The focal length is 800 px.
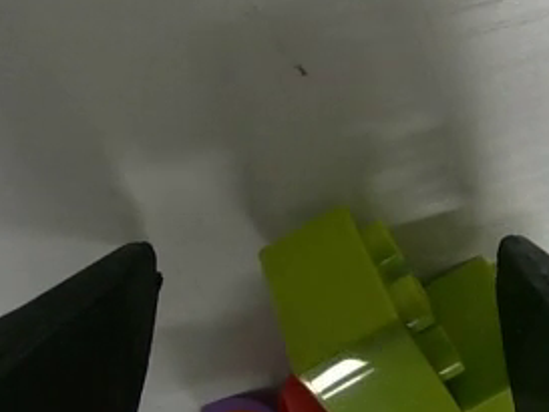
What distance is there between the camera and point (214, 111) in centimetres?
14.0

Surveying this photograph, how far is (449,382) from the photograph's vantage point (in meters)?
0.152

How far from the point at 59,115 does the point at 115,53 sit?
16 mm

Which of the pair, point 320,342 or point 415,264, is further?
point 415,264

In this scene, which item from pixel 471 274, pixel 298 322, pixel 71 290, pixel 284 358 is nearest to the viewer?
pixel 71 290

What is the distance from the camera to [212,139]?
0.472ft

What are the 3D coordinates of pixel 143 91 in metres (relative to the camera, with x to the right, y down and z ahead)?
(-0.022, -0.019, 0.136)

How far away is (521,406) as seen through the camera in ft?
0.416

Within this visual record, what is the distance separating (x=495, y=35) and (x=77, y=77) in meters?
0.070

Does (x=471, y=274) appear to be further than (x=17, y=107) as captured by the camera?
Yes

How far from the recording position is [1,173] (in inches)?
5.81

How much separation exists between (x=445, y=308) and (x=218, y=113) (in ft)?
0.206

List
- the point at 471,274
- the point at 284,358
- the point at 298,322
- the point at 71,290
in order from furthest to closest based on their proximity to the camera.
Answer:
the point at 284,358, the point at 471,274, the point at 298,322, the point at 71,290

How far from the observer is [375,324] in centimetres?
13.3

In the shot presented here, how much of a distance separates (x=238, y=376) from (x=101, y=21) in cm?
9.8

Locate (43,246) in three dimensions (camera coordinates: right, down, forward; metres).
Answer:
(-0.045, 0.008, 0.160)

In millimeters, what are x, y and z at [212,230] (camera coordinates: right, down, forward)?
(-12, 5, 159)

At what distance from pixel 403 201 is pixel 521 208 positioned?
0.082 ft

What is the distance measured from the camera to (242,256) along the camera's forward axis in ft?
0.541

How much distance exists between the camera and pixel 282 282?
0.147 metres

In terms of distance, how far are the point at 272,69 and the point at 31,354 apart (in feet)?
0.204

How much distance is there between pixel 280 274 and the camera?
0.148 meters

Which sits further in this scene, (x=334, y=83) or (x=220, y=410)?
(x=220, y=410)
